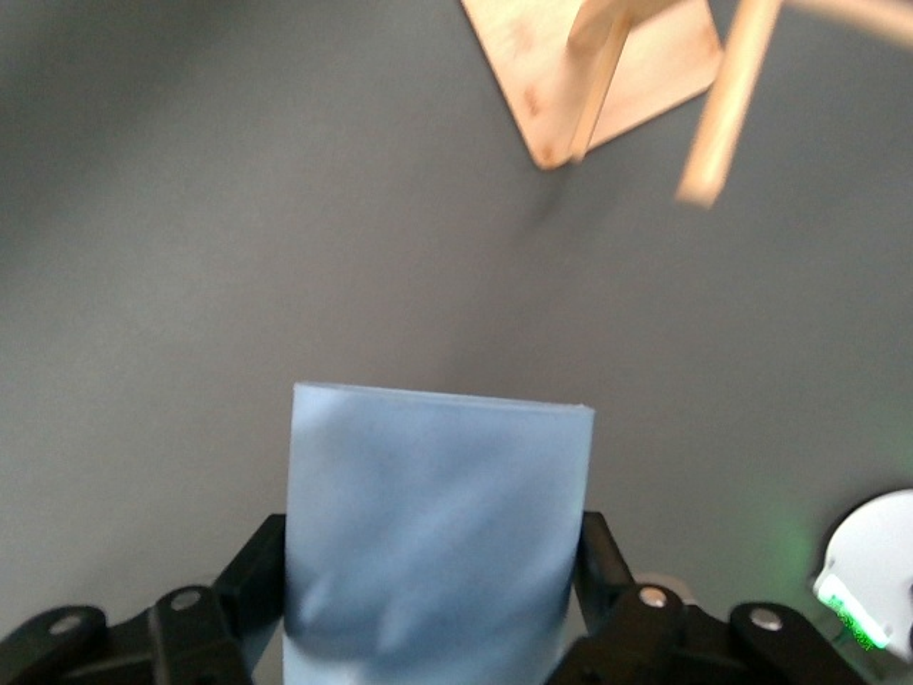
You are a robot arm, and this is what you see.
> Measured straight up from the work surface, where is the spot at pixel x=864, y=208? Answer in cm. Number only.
0.0
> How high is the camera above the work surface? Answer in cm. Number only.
48.5
